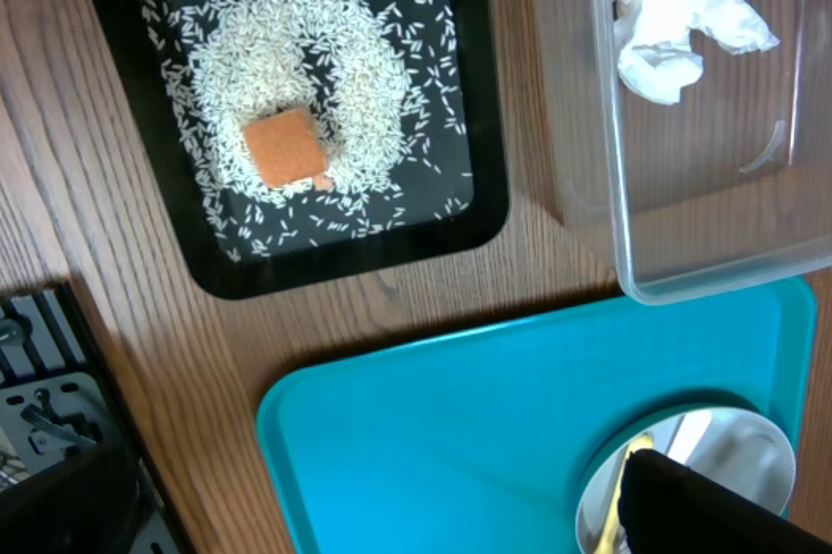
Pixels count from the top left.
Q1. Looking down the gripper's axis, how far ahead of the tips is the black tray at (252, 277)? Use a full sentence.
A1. Moving straight along its axis, the tool tip reaches the level of the black tray at (252, 277) after 22.3 cm.

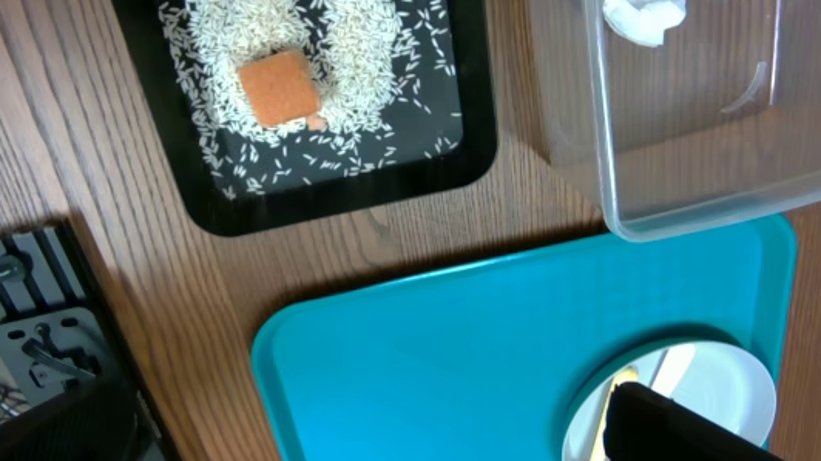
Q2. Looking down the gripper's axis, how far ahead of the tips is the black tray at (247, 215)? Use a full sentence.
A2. Moving straight along its axis, the tool tip reaches the level of the black tray at (247, 215) after 22.3 cm.

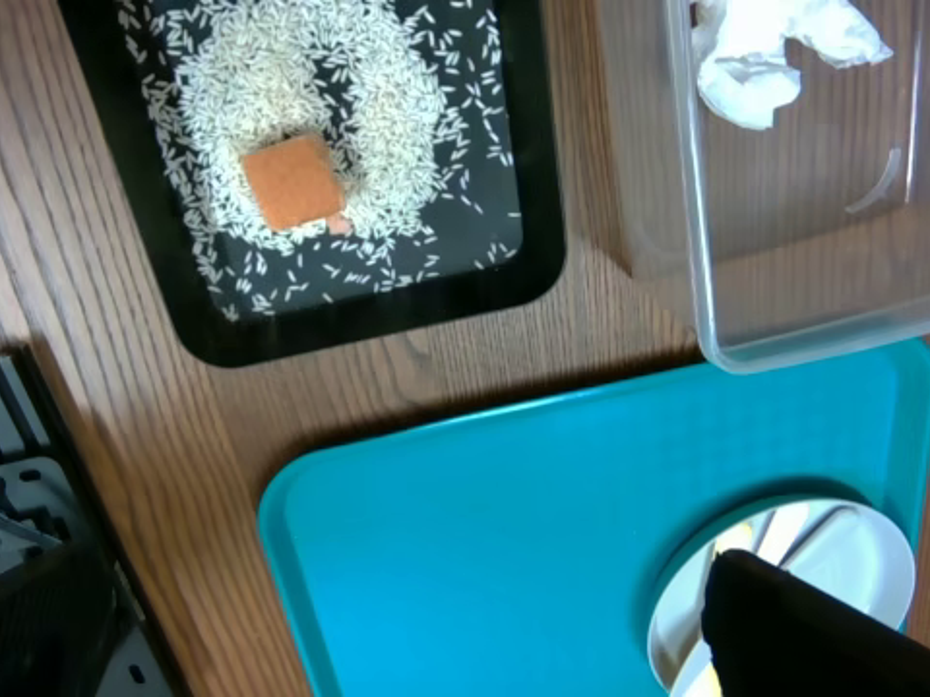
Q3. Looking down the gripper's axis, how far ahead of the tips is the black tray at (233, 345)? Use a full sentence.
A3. Moving straight along its axis, the tool tip reaches the level of the black tray at (233, 345) after 22.2 cm.

